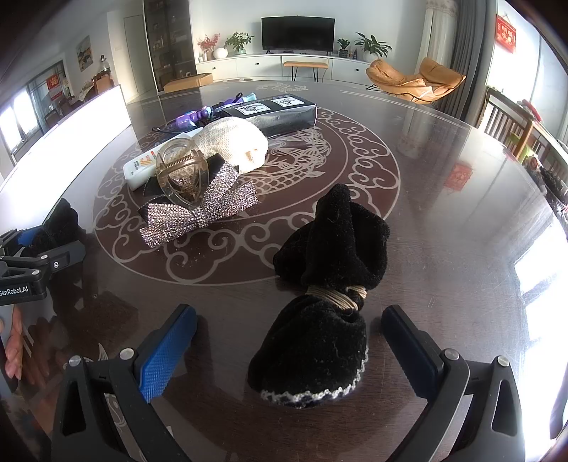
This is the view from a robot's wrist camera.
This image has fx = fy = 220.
Which is farther from the spot the photo was taken from, point (440, 87) or point (275, 129)? Tell me briefly.

That would be point (440, 87).

Quick one: point (424, 232) nearer the lens than point (302, 361)? (yes/no)

No

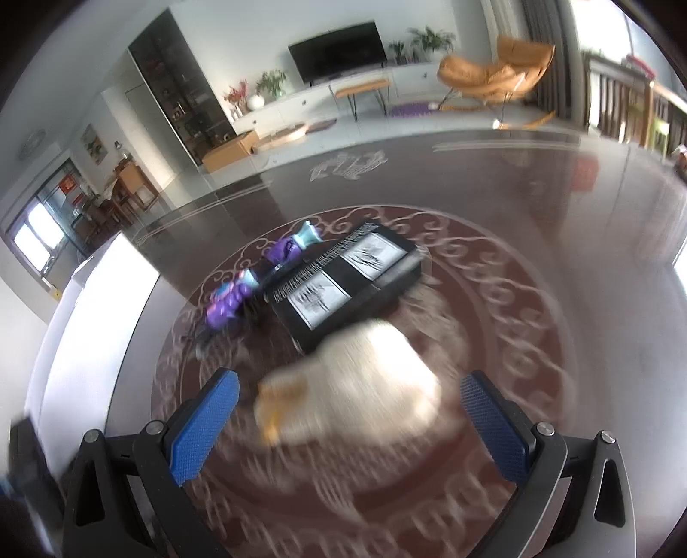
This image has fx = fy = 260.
Which is farther from the spot the photo was taken from, point (370, 265) or point (195, 154)? Tell me briefly.

That would be point (195, 154).

Quick one: point (222, 301) nearer the lens than point (303, 404)? (yes/no)

No

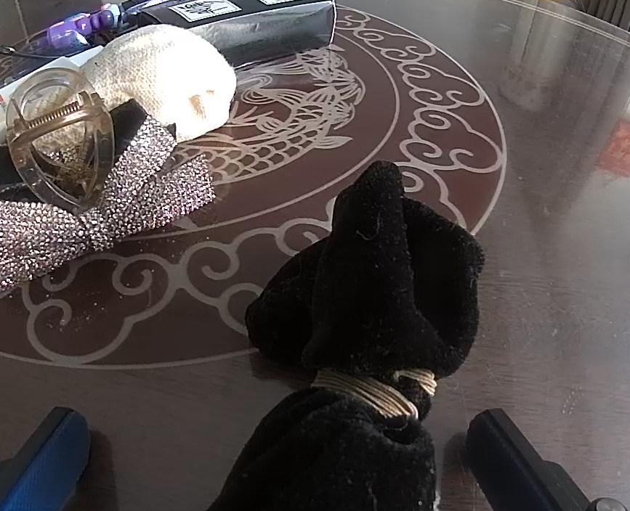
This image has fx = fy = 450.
Which is farther from the spot the photo was taken from, point (337, 307) or point (163, 278)? Tell me briefly.

That would be point (163, 278).

Quick one: point (538, 202) nearer the lens than point (168, 282)? (yes/no)

No

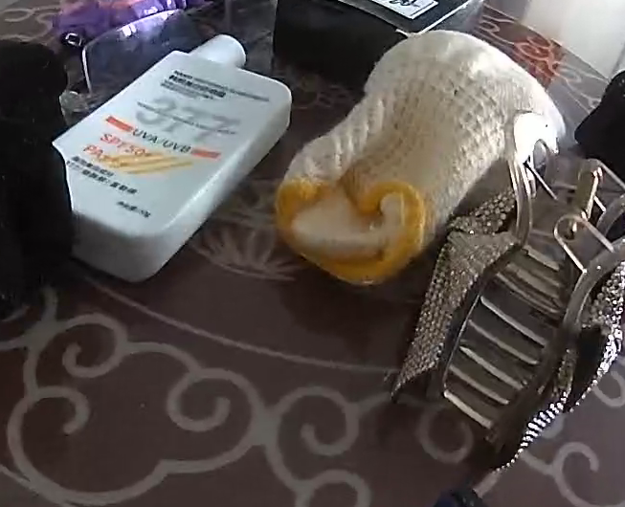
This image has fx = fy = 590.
Quick one: point (468, 163) nearer the lens than point (307, 469)? (yes/no)

No

